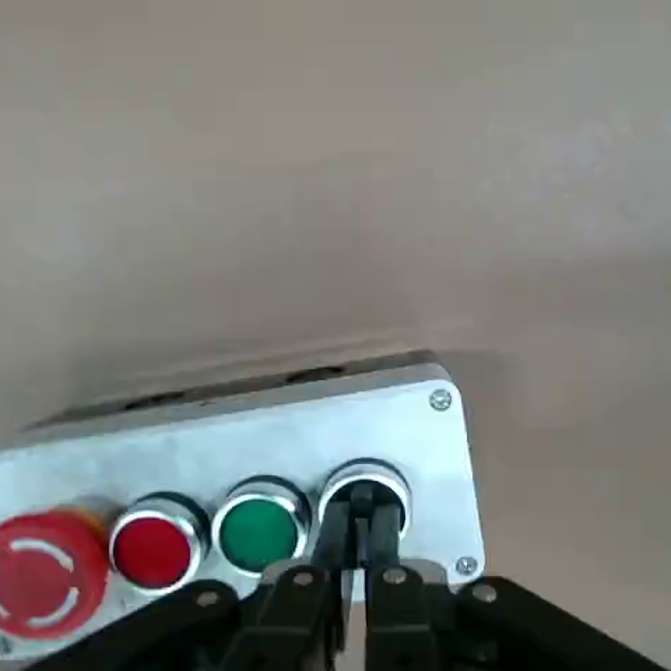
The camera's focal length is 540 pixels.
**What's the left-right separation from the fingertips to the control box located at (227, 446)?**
left: 0.044 meters

